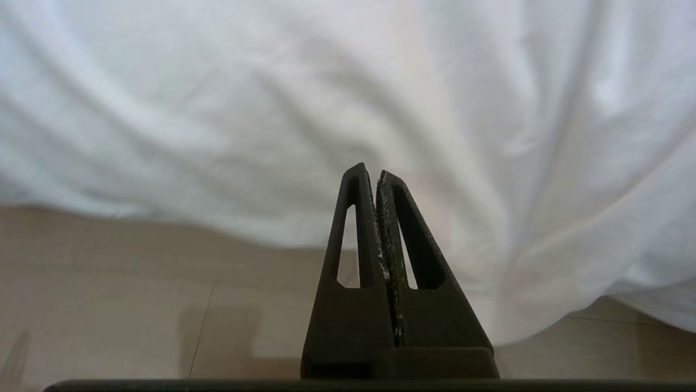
- Is the spot at (102,146) further back in the scene than the spot at (122,33)?
a) No
b) Yes
- b) Yes
- Is the spot at (473,263) further back in the scene than the spot at (666,190)?
a) No
b) Yes
- b) Yes
- Is the spot at (279,218) further back in the scene than the spot at (304,85)?
a) Yes
b) No
- a) Yes
